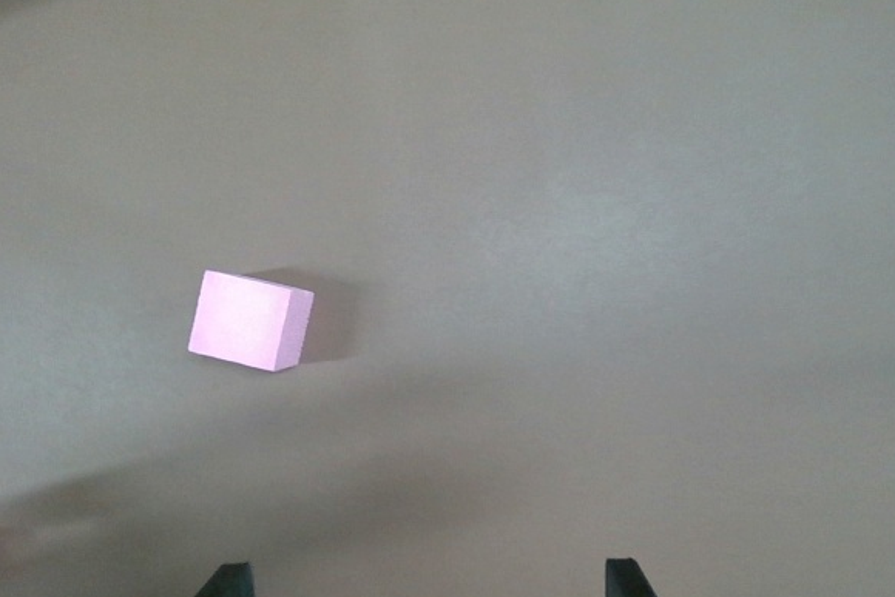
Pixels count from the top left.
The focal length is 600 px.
Tell me how far the end effector's fingertips are from the pink cube located at (253, 320). Use centimetres. Return JSON.
Answer: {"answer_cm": 29.7}
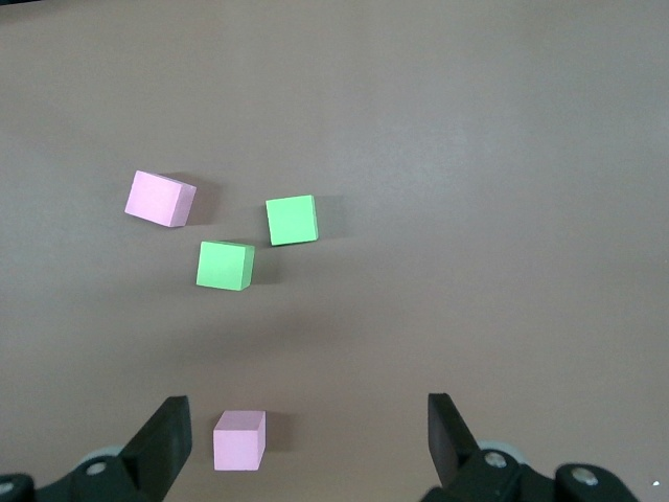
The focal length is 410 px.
Tell me how far the end effector's fingertips are from the green blocks located at (225, 265). Use centimetres. Return JSON.
Answer: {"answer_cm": 39.8}
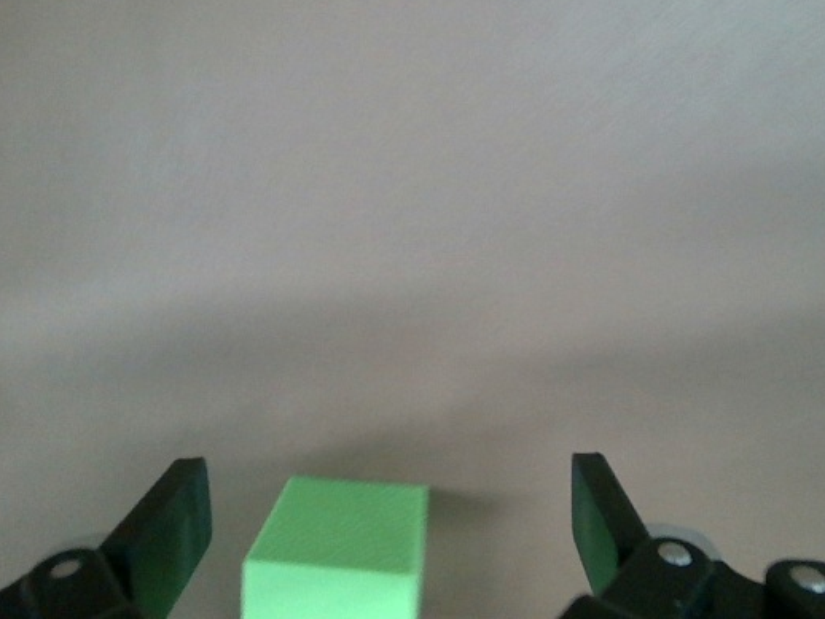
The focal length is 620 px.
Tell me how far the end effector's fingertips are from the green block located at (338, 548). Use centimetres. Return JSON.
Answer: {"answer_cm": 7.4}
